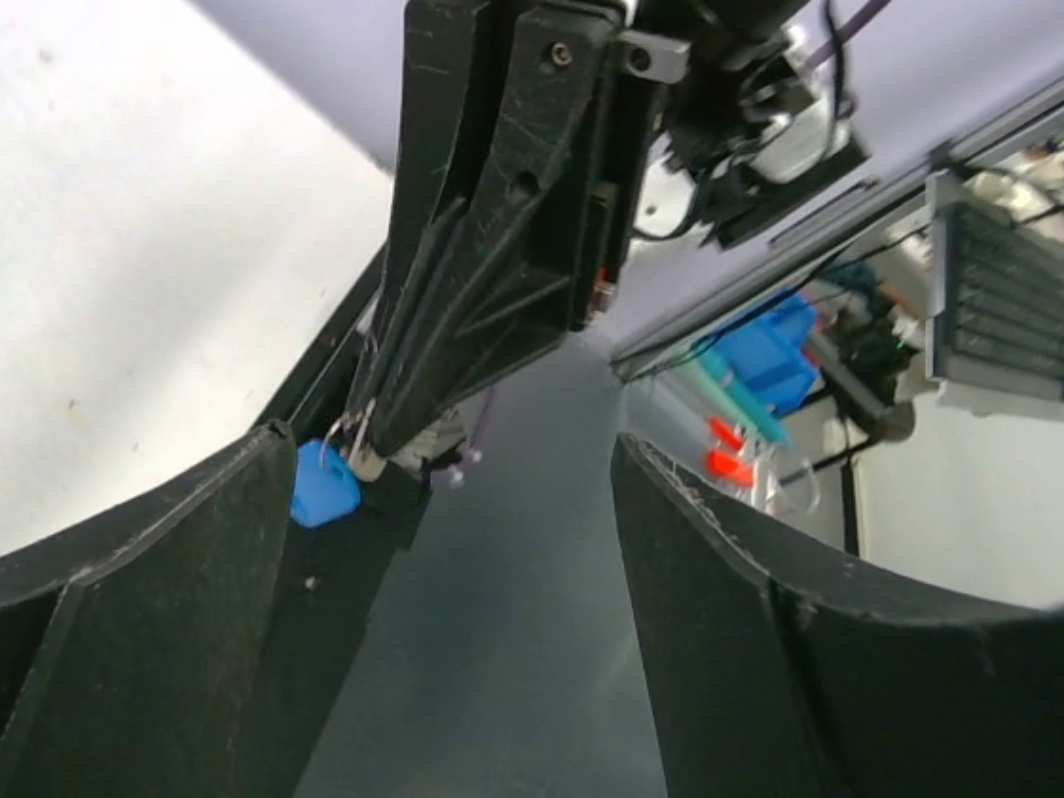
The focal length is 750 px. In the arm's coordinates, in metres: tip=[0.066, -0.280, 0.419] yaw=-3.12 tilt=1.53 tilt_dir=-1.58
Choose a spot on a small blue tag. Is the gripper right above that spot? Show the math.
Small blue tag: at (329, 488)
Where the gripper would land: (30, 728)
Offset right in the image ≈ 0.003 m
Offset up in the image ≈ 0.016 m
Image right, in the arm's axes = (cos(yaw), sin(yaw)) = (cos(-3.12), sin(-3.12)) = (-1.000, -0.022)
Image up, in the arm's axes = (-sin(yaw), cos(yaw)) = (0.022, -1.000)
Move = offset right × image right + offset up × image up = 0.003 × (-1.000, -0.022) + 0.016 × (0.022, -1.000) = (-0.003, -0.016) m
New position = tip + move = (0.066, -0.280) + (-0.003, -0.016) = (0.063, -0.296) m
Length of the move = √((-0.003)² + (-0.016)²) = 0.016 m
Lined up (within 0.02 m)? 0.016 < 0.02, so yes
